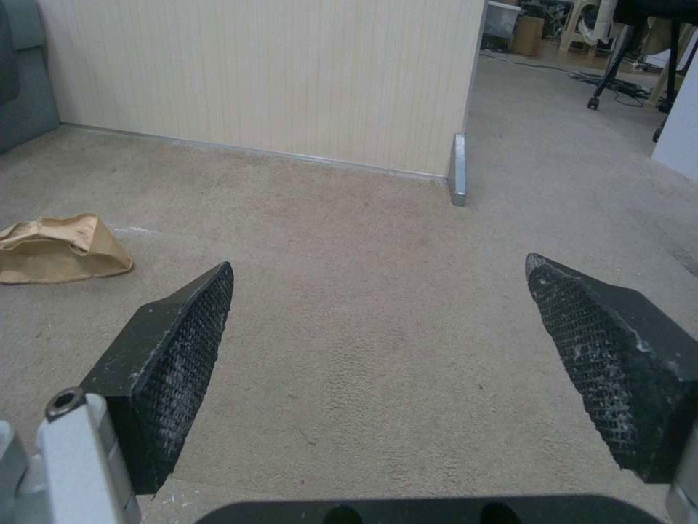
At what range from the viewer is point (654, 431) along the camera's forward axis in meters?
0.077

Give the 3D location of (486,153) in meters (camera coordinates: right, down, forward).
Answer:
(0.497, -0.301, 1.287)

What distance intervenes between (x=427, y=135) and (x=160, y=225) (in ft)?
2.429

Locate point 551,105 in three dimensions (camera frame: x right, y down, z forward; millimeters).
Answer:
(1112, -655, 1936)

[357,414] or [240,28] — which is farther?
[240,28]

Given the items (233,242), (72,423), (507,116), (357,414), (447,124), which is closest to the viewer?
(72,423)

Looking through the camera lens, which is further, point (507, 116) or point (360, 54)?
point (507, 116)

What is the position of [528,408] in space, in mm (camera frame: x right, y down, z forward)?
(269, 164, 529)

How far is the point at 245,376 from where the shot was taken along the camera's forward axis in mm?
523

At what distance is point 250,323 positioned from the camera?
1.967ft

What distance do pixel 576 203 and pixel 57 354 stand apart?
127.4 centimetres

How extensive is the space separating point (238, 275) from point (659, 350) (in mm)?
669

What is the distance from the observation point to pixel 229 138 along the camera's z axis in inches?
43.62

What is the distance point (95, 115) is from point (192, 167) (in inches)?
16.17

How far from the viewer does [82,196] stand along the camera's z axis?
2.722 ft

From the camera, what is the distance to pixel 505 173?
1174mm

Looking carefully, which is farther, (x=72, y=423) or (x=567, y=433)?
(x=567, y=433)

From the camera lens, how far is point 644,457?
0.080 meters

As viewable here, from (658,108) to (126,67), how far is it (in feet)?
9.307

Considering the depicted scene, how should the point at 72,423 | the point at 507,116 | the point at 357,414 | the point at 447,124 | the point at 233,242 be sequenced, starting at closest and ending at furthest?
the point at 72,423 → the point at 357,414 → the point at 233,242 → the point at 447,124 → the point at 507,116

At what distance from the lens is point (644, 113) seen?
2046mm

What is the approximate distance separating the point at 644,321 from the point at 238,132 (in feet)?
3.747

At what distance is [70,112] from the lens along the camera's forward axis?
1.111 meters
